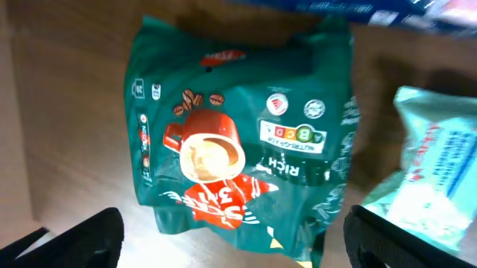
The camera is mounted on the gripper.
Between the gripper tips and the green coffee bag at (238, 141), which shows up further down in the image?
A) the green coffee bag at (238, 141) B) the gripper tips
B
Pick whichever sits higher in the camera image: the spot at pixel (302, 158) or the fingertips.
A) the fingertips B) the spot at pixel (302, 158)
B
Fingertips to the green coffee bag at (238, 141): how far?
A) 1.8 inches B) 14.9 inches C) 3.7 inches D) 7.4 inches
C
